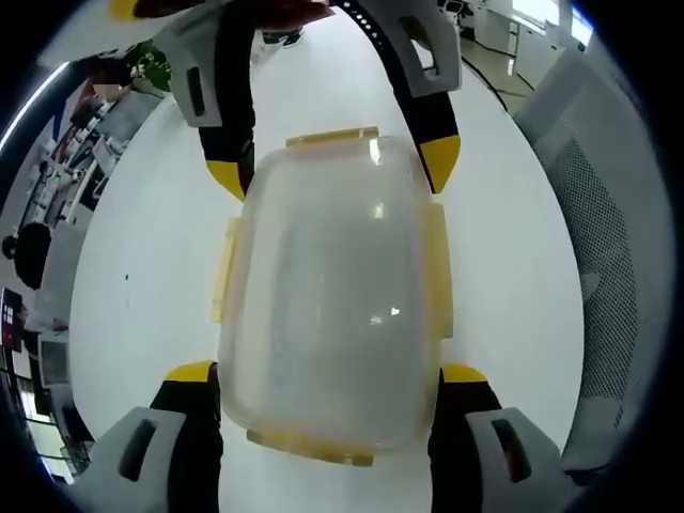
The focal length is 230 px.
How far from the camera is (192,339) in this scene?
0.192 metres

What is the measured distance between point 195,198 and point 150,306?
16.2 cm

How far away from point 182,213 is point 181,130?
31.2 centimetres

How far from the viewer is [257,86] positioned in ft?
1.149

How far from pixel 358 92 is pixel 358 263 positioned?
0.899ft

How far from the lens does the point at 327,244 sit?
5.32 inches

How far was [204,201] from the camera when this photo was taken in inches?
9.90

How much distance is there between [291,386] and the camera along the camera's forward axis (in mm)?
109

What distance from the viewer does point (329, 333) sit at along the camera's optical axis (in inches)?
4.64

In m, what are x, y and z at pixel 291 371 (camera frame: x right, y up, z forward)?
(-0.025, -0.062, 0.113)

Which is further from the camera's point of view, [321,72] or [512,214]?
[321,72]

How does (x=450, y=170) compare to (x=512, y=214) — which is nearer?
(x=450, y=170)

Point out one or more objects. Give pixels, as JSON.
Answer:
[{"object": "white tabletop", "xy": [139, 267]}]

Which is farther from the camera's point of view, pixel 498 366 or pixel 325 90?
pixel 325 90

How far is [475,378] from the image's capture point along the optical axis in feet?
0.250

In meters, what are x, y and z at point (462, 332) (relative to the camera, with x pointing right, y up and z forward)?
(0.093, -0.055, 0.143)

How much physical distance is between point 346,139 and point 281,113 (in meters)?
0.214

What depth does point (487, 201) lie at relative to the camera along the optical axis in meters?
0.169
